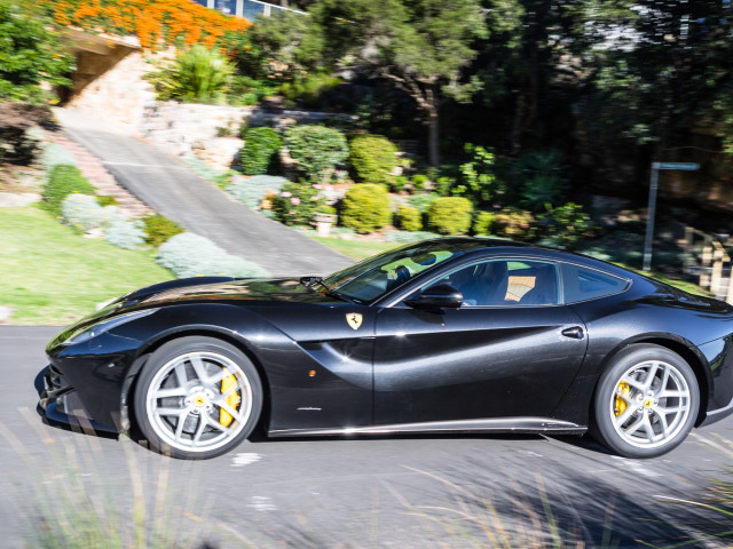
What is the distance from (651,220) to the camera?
14148 millimetres

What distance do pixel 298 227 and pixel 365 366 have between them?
40.0 feet

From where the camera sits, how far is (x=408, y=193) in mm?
18750

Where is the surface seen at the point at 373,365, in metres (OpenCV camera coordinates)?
(0.04, 0.54, 4.34)

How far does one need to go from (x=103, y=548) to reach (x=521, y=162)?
1669 cm

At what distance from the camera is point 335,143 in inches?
715

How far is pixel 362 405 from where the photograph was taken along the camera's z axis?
171 inches

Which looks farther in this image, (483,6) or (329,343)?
(483,6)

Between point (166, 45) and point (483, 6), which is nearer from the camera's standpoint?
point (483, 6)

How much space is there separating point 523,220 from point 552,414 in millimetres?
11962

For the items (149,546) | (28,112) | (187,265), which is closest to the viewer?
(149,546)

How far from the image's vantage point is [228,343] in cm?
425

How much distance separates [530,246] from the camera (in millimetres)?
5207

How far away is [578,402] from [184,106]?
59.9ft

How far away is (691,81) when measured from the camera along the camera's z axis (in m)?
14.2

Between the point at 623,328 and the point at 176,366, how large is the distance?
2836mm

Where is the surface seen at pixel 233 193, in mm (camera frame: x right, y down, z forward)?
(-3202, -1938, 17438)

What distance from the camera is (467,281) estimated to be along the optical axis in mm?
4793

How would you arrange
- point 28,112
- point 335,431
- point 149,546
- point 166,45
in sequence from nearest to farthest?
point 149,546 < point 335,431 < point 28,112 < point 166,45

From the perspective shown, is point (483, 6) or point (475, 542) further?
point (483, 6)

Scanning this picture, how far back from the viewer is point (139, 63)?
23.0m

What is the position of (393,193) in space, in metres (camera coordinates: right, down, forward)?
(0.69, -2.08, 18.73)

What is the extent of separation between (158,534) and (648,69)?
1409 cm
